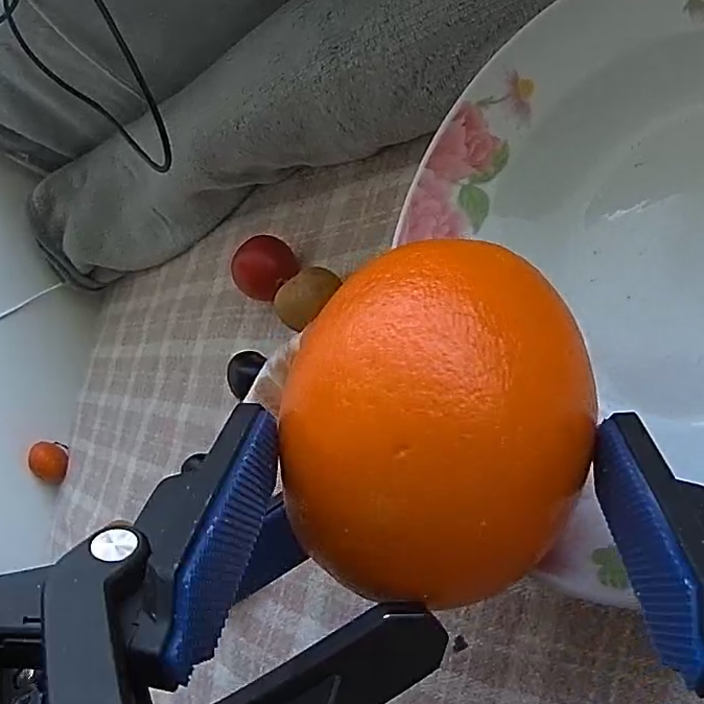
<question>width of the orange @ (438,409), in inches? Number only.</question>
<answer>2.3</answer>
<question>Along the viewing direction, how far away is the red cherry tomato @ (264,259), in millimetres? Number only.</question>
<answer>292</answer>
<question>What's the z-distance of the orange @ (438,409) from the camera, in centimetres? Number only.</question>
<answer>10.1</answer>
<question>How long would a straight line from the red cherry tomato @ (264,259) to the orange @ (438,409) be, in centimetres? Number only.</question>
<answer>20.7</answer>
